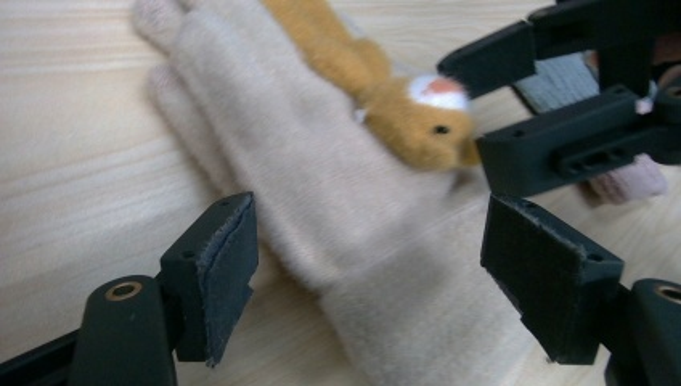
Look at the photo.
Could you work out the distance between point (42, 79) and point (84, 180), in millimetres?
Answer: approximately 43 mm
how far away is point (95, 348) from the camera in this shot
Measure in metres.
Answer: approximately 0.050 m
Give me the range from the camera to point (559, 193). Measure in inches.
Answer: approximately 8.6 in
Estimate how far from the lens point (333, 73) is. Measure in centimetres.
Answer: approximately 12.2 cm
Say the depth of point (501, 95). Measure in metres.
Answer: approximately 0.240 m
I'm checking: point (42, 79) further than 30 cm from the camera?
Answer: no
